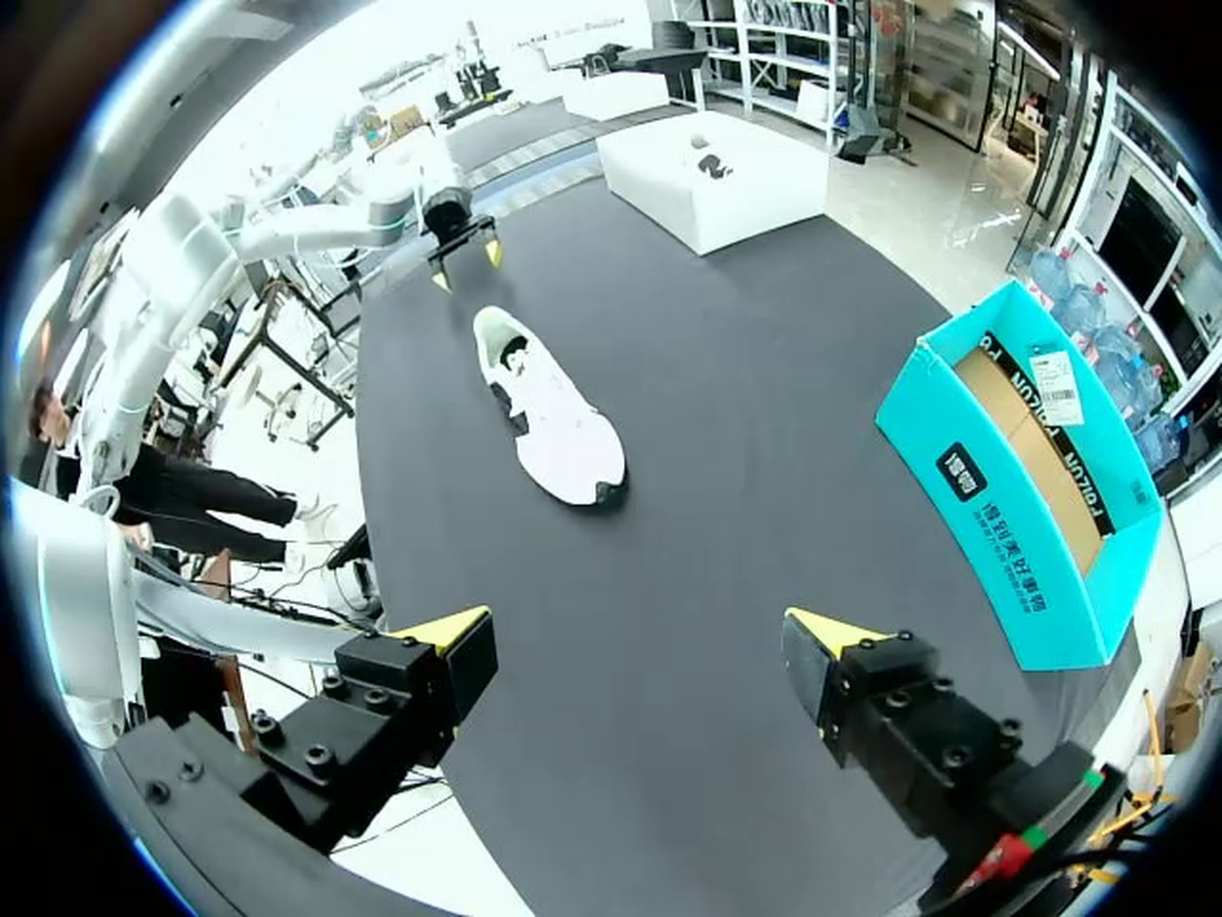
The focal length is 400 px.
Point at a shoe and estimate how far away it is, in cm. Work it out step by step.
Location: (569, 449)
Edge pixels: (516, 433), (573, 385)
Span in pixels = sqrt((573 - 516)^2 + (433 - 385)^2) = 75 px
Real span ≈ 9.0 cm
Distance = focal length * real span / span in pixels = 400 * 9.0 / 75 = 48.0 cm
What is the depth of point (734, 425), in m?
0.47
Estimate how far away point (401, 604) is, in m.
0.45
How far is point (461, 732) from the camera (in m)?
0.37
